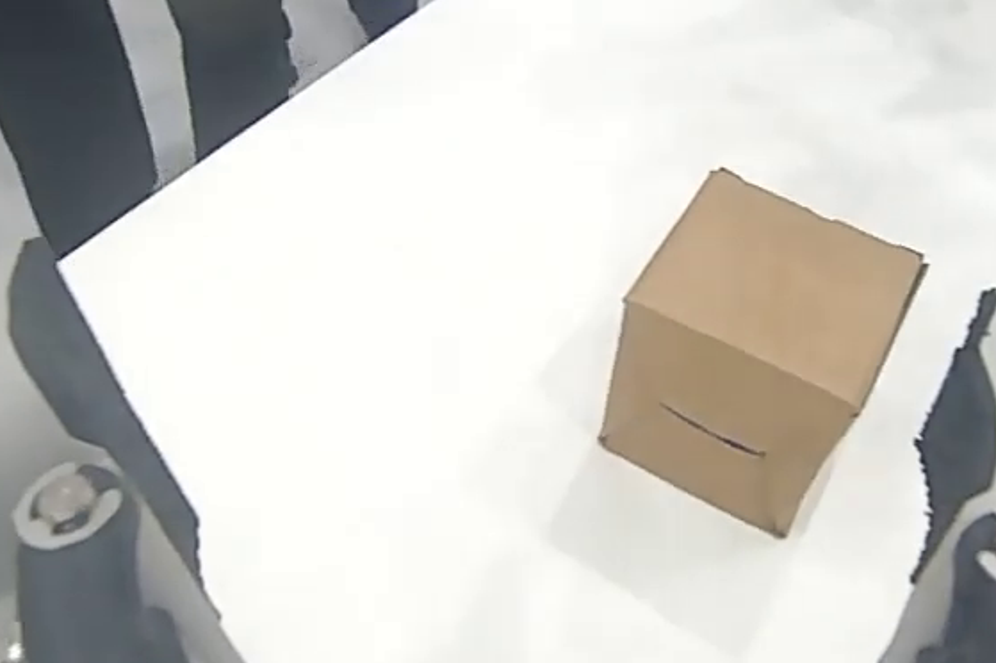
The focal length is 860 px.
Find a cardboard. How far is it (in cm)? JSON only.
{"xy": [765, 312], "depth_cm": 27.0}
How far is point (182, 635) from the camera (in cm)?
7.6
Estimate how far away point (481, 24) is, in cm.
51.5
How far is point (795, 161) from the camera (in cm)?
45.6
